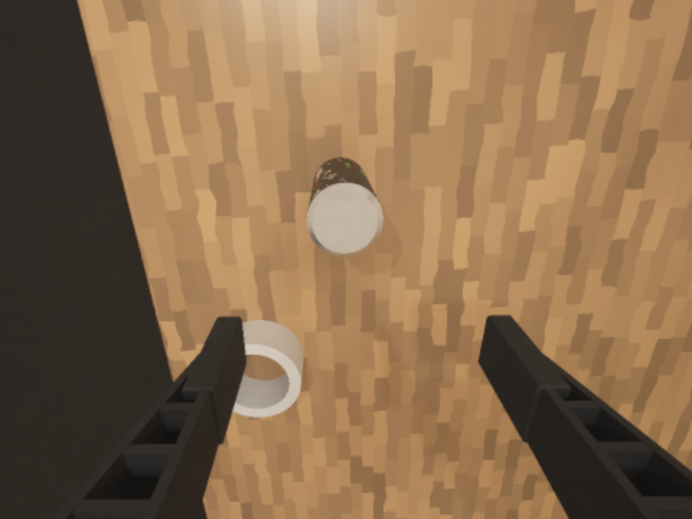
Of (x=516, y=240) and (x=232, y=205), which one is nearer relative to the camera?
(x=232, y=205)

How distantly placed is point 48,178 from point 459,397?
1179 millimetres

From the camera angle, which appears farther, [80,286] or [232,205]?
[80,286]

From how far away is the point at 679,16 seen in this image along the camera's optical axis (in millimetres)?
339

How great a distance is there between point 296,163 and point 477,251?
215 millimetres

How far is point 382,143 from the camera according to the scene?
0.368 metres

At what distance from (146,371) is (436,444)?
1118 millimetres

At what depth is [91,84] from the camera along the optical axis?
929mm

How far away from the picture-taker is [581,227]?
41.0cm

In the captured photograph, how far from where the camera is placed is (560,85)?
0.355 m

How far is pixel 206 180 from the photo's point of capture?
0.374 meters

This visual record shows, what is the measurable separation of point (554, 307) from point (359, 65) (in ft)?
1.118

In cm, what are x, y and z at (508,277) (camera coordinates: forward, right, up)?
(43.0, 18.0, -2.0)

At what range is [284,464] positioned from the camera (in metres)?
0.531

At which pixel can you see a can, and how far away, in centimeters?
(343, 209), 25.4 centimeters

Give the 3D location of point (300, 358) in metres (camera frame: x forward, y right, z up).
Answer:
(0.434, -0.053, -0.114)

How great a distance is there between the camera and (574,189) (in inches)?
15.51

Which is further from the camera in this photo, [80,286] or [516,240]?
[80,286]
